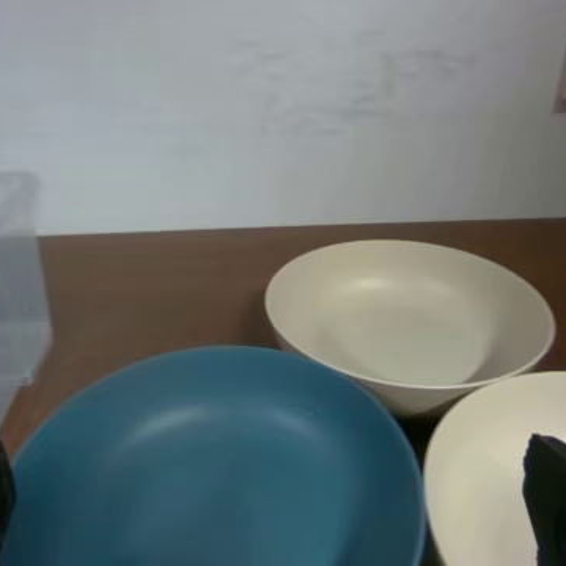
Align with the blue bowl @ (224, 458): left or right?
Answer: left
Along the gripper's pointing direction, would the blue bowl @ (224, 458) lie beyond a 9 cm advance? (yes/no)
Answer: yes
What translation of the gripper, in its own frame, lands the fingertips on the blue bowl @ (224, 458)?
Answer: 2.1 cm left, 15.6 cm down and 16.6 cm forward
